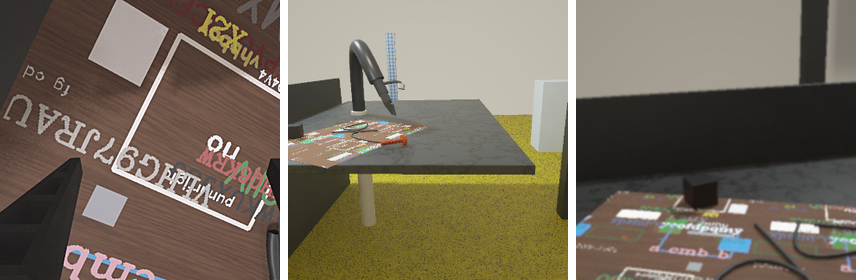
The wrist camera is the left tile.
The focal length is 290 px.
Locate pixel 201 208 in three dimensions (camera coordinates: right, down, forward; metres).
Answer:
(0.040, 0.043, 0.187)

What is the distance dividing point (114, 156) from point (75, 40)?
0.07 m

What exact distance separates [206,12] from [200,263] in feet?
0.51

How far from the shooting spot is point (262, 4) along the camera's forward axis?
174mm

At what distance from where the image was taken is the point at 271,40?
17.9cm

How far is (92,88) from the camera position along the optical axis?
161 millimetres

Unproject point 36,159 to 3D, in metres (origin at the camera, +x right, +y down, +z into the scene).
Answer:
(-0.057, 0.010, 0.161)

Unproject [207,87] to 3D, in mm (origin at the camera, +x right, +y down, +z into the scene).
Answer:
(40, -31, 175)

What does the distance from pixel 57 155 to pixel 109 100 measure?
4.2cm

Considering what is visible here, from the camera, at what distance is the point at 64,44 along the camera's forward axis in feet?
0.51

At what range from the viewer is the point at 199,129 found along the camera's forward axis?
178mm

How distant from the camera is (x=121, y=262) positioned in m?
0.18

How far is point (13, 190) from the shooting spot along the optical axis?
0.16m

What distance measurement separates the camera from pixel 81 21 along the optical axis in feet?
0.51

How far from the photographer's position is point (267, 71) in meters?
0.18
